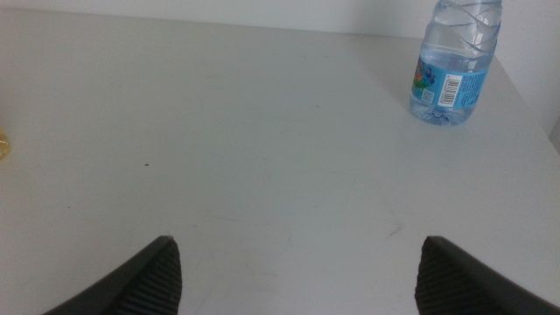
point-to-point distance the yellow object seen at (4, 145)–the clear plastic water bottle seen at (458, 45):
42 cm.
